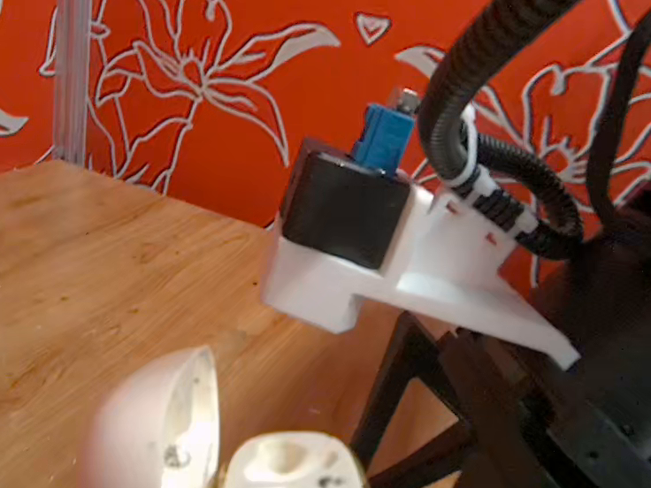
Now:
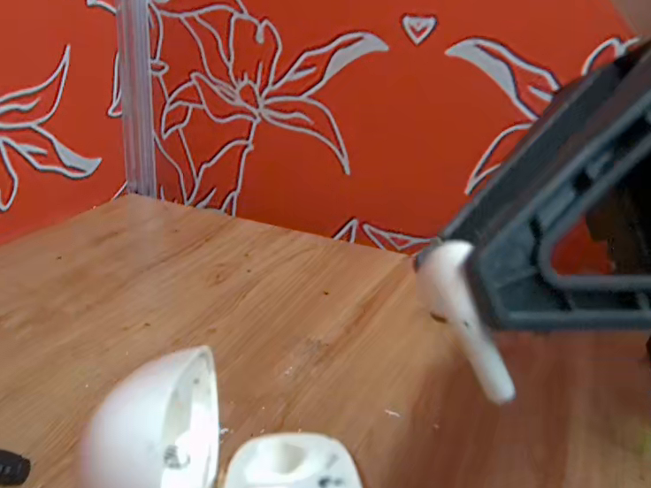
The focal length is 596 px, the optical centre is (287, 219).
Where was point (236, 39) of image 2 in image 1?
[185, 12]
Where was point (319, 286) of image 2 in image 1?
[249, 276]
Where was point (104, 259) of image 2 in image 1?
[22, 225]
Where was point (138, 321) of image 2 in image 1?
[54, 294]
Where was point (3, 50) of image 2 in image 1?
out of view
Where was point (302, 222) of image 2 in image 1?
[235, 209]
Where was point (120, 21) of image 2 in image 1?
out of view
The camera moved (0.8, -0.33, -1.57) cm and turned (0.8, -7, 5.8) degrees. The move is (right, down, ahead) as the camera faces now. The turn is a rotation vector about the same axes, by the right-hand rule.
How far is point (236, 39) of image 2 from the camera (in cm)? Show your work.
In image 1: (185, 12)
Lens distortion: small, but non-square pixels can throw off triangulation
Depth ≈ 85.5 cm
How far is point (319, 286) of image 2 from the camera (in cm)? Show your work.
In image 1: (249, 276)
Lens distortion: small
Corrected for the turn = (249, 276) rotated by (-0.8, 7, -5.8) degrees = (328, 284)
Disparity in x = 328 - 319 = 9 px, too small to triangulate
Depth ≈ 65.6 cm
